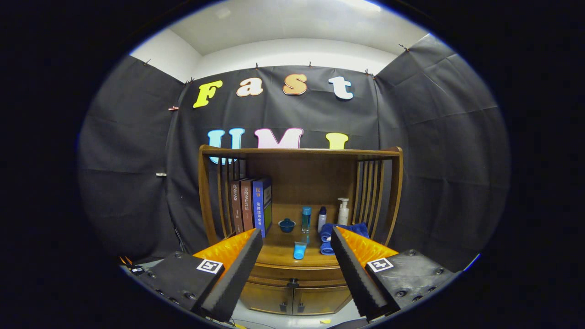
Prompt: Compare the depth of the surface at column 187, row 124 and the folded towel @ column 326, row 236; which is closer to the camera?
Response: The folded towel @ column 326, row 236

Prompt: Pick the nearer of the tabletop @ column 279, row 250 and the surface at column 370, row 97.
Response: The tabletop @ column 279, row 250

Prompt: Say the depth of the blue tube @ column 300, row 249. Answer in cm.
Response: 44.8 cm

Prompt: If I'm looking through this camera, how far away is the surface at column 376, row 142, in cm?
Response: 98.2 cm

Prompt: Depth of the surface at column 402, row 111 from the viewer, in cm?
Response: 80.4 cm

